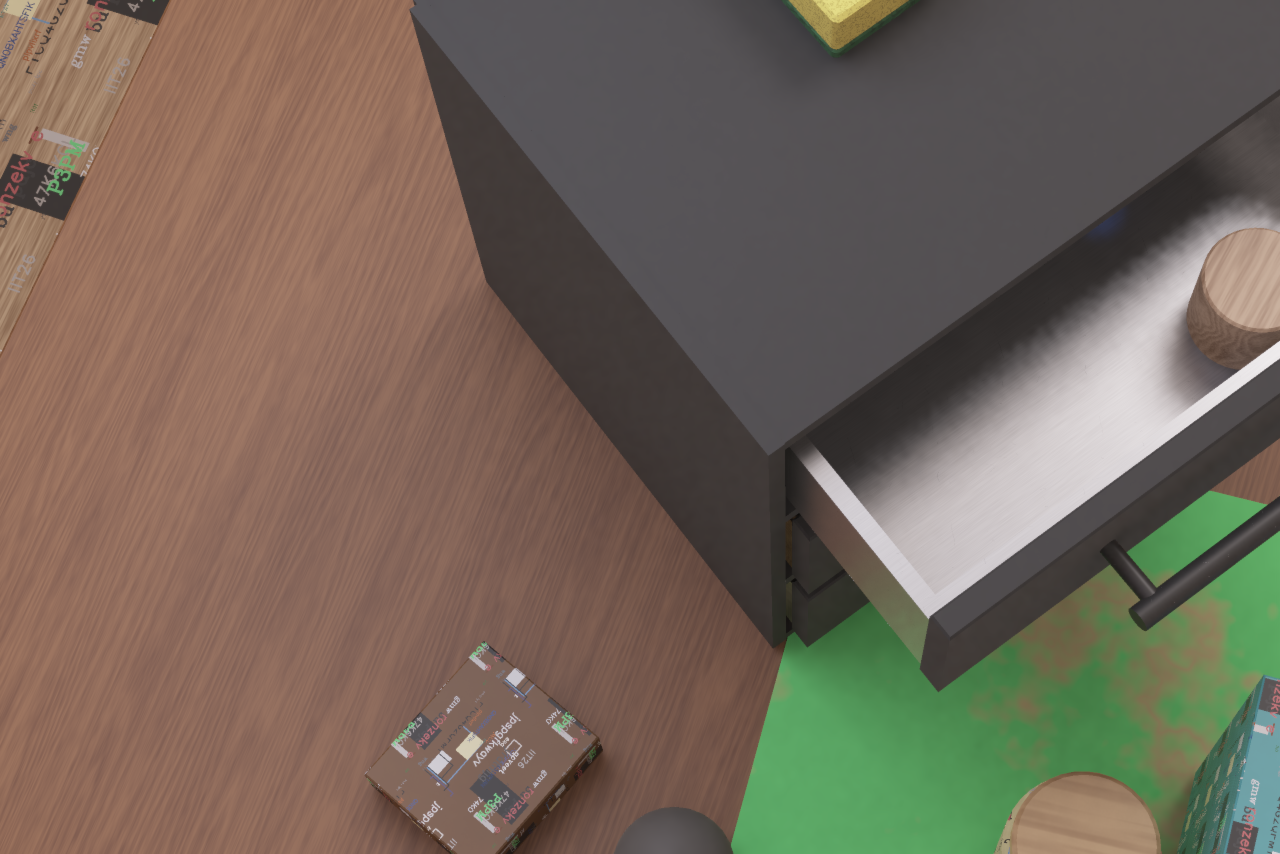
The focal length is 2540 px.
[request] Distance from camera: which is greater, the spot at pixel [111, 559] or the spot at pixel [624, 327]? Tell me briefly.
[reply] The spot at pixel [111, 559] is the more distant one.
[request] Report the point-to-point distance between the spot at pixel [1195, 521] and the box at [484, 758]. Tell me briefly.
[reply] Around 0.36 metres.
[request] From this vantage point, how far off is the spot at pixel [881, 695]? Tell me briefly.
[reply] Estimated at 1.21 metres.
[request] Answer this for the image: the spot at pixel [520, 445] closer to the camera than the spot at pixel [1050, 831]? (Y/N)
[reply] N
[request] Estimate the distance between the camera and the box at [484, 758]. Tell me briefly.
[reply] 1.19 metres or so.
